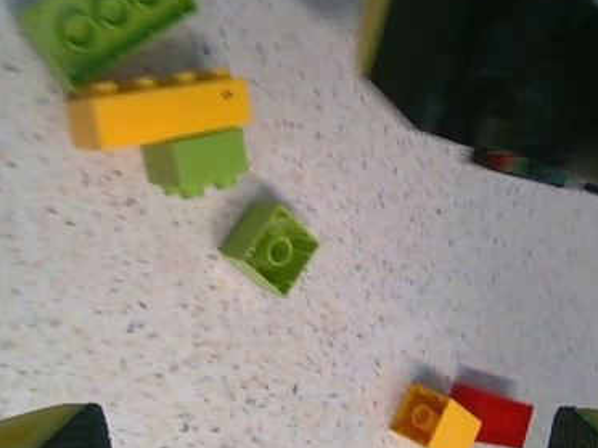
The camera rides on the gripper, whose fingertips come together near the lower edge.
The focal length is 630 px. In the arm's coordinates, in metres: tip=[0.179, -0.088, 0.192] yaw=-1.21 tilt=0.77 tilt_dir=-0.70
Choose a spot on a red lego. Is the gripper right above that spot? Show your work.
Red lego: pixel (503, 416)
Going straight down, the gripper lands at: (15, 251)
Gap right in the image ≈ 0.282 m
Gap up in the image ≈ -0.143 m
Image right, in the arm's axes = (cos(yaw), sin(yaw)) = (cos(-1.21), sin(-1.21)) = (0.353, -0.936)
Image up, in the arm's axes = (-sin(yaw), cos(yaw)) = (0.936, 0.353)
Move = gap right × image right + gap up × image up = 0.282 × (0.353, -0.936) + (-0.143) × (0.936, 0.353) = (-0.034, -0.314) m
New position = tip + move = (0.179, -0.088) + (-0.034, -0.314) = (0.145, -0.402) m
Length of the move = √((-0.034)² + (-0.314)²) = 0.316 m
Lined up (within 0.02 m)? 0.316 ≥ 0.02, so no
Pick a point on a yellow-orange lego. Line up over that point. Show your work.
Yellow-orange lego: pixel (147, 111)
Going straight down, the gripper lands at: (15, 251)
Gap right in the image ≈ 0.041 m
Gap up in the image ≈ 0.052 m
Image right, in the arm's axes = (cos(yaw), sin(yaw)) = (cos(-1.21), sin(-1.21)) = (0.353, -0.936)
Image up, in the arm's axes = (-sin(yaw), cos(yaw)) = (0.936, 0.353)
Move = gap right × image right + gap up × image up = 0.041 × (0.353, -0.936) + 0.052 × (0.936, 0.353) = (0.063, -0.020) m
New position = tip + move = (0.179, -0.088) + (0.063, -0.020) = (0.242, -0.108) m
Length of the move = √(0.063² + (-0.020)²) = 0.066 m
Lined up to begin with (within 0.02 m)? 0.066 ≥ 0.02, so no
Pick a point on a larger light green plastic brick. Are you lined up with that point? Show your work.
Larger light green plastic brick: pixel (86, 28)
Going straight down, the gripper lands at: (15, 251)
Gap right in the image ≈ 0.027 m
Gap up in the image ≈ 0.084 m
Image right, in the arm's axes = (cos(yaw), sin(yaw)) = (cos(-1.21), sin(-1.21)) = (0.353, -0.936)
Image up, in the arm's axes = (-sin(yaw), cos(yaw)) = (0.936, 0.353)
Move = gap right × image right + gap up × image up = 0.027 × (0.353, -0.936) + 0.084 × (0.936, 0.353) = (0.088, 0.004) m
New position = tip + move = (0.179, -0.088) + (0.088, 0.004) = (0.267, -0.084) m
Length of the move = √(0.088² + 0.004²) = 0.088 m
Lined up (within 0.02 m)? 0.088 ≥ 0.02, so no
